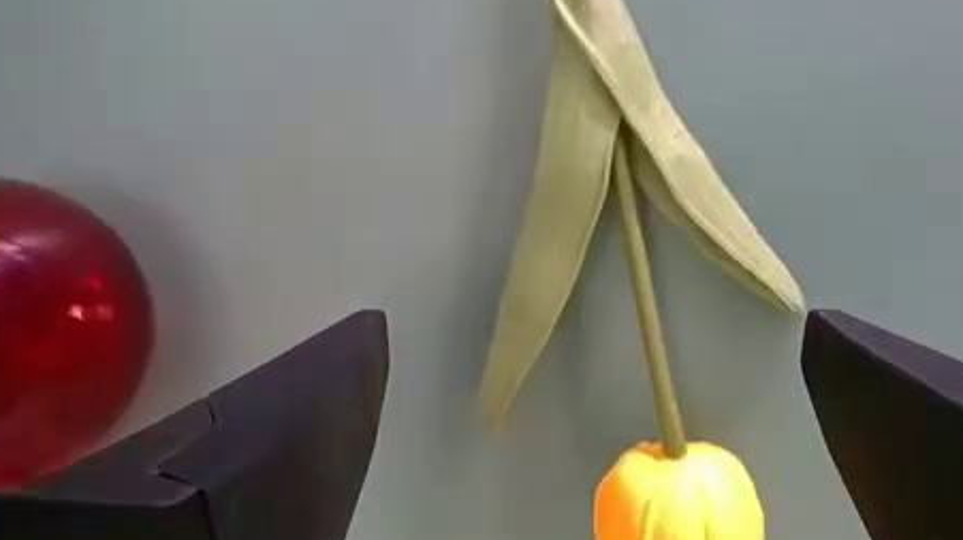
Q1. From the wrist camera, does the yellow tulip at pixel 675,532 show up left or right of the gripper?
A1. right

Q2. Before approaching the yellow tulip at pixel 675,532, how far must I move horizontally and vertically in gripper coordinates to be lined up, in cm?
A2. right by 1.5cm, down by 5.3cm

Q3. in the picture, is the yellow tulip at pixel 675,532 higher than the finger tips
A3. no

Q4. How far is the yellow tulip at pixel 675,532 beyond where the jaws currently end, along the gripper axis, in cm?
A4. approx. 1.6cm

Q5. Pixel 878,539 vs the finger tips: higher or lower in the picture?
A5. lower

